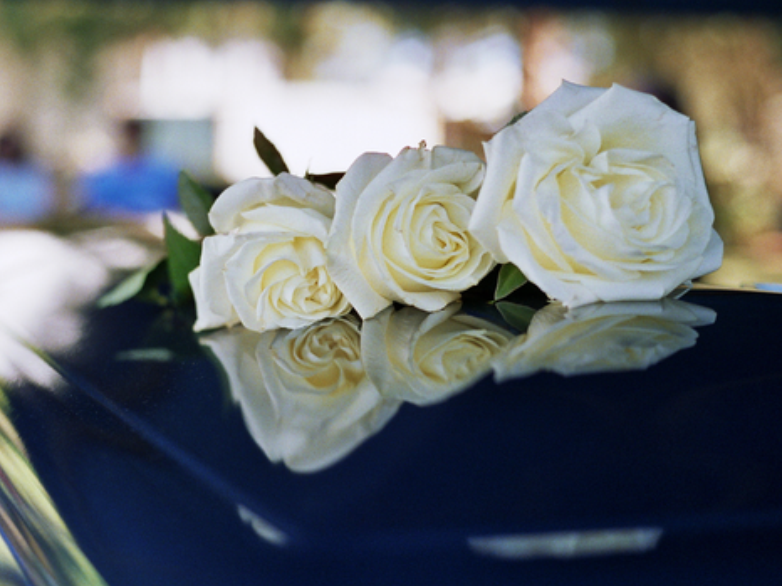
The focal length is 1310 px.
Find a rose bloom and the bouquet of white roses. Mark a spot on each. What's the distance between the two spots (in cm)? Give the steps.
Rose bloom: pixel (598, 197), depth ≈ 48.4 cm
Bouquet of white roses: pixel (462, 219), depth ≈ 50.7 cm
Gap across the image ≈ 4.8 cm
Depth gap = 50.7 − 48.4 = 2.3 cm
Straight-line distance = √(gap across the image² + depth gap²) = √(4.8² + 2.3²) = 5.3 cm
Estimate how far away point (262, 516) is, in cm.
32.7
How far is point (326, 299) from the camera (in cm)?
51.5
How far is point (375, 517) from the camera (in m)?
0.32
